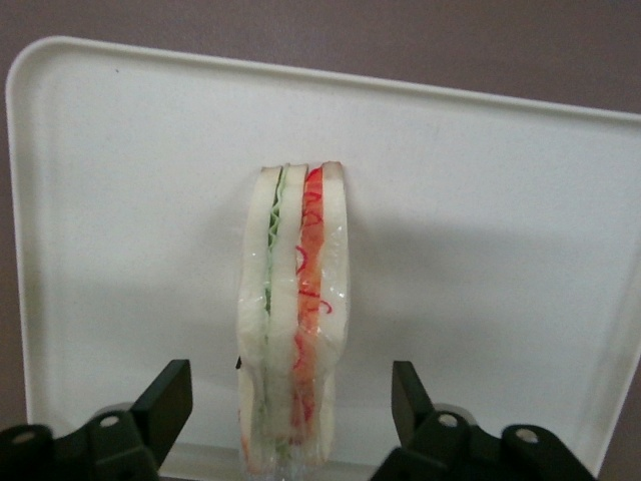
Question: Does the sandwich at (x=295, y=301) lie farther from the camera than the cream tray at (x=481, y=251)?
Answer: Nope.

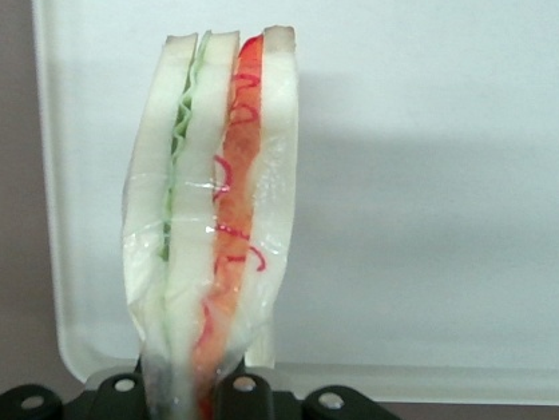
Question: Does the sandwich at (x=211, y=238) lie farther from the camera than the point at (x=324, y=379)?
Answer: Nope.

